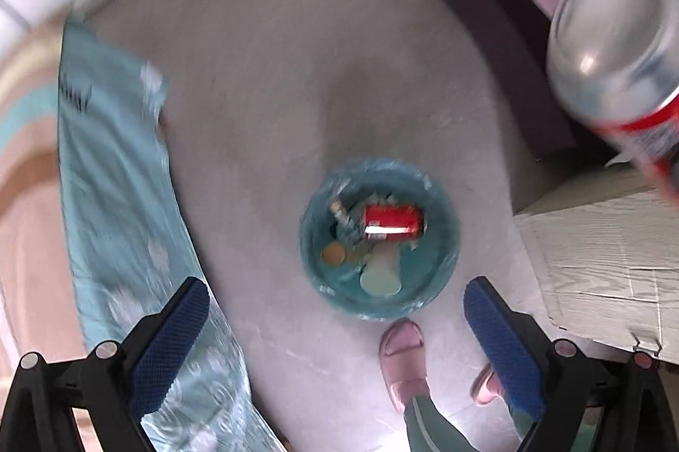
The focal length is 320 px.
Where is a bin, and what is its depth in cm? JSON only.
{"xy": [329, 282], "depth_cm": 48.3}
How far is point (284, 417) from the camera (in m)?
0.644
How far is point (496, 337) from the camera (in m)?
0.079
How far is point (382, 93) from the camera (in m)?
0.780
